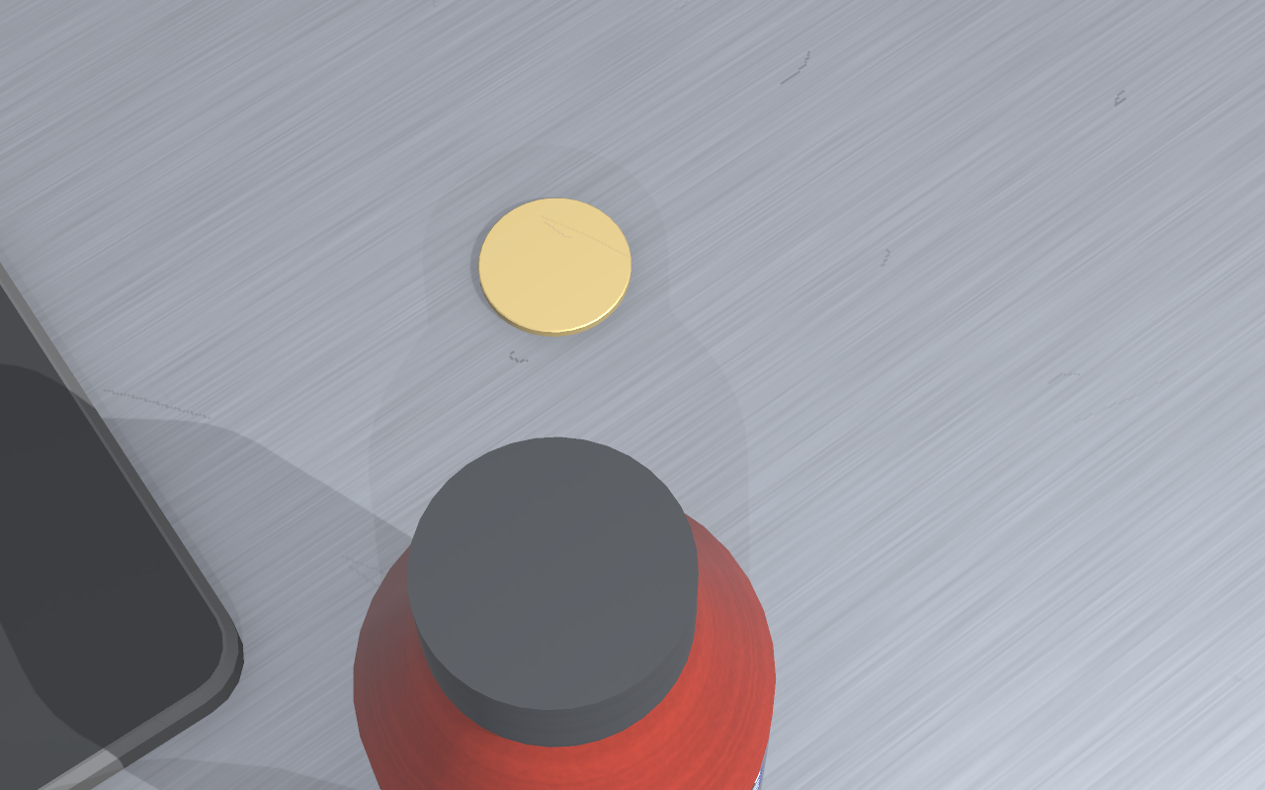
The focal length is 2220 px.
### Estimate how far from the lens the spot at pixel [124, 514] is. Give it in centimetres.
34.1 centimeters

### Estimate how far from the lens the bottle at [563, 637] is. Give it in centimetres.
22.6 centimeters

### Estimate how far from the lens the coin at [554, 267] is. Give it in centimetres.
36.6 centimeters

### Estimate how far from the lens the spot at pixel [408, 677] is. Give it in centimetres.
24.5 centimeters

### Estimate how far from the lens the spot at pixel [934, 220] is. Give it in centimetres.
37.2 centimeters

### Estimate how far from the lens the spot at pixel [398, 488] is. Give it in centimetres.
35.2 centimeters

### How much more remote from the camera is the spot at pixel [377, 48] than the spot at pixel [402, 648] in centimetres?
14.1 centimeters

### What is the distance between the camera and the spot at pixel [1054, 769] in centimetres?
33.1 centimeters

